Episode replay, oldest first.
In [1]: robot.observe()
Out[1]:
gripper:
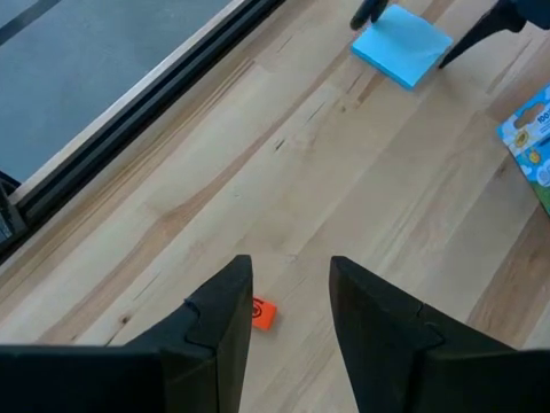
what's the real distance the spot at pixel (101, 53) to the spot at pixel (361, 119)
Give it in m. 1.538 metres
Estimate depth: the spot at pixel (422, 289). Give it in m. 0.309 metres
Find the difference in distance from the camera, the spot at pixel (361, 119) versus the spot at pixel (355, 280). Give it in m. 0.277 metres
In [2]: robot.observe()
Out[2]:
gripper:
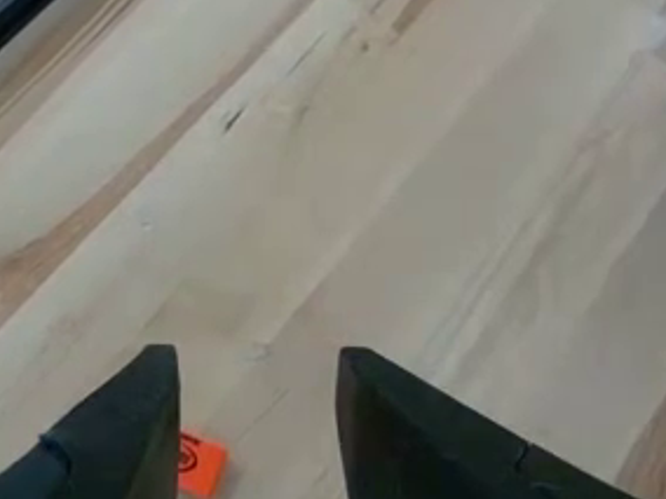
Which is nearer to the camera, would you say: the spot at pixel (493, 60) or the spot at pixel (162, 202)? the spot at pixel (162, 202)
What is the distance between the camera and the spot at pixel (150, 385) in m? 0.087 metres
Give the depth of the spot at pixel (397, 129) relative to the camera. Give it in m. 0.360 metres
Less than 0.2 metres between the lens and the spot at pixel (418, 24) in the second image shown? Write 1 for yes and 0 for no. 0
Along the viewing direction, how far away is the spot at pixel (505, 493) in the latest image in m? 0.068 metres
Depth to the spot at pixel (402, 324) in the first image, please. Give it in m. 0.067 metres
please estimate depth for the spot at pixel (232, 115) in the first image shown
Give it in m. 0.362 metres
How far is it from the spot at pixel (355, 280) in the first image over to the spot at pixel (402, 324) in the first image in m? 0.021 metres
